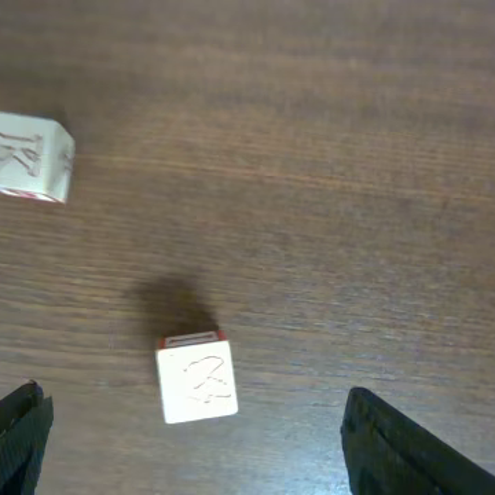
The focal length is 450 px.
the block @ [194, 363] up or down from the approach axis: down
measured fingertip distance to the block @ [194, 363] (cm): 8.7
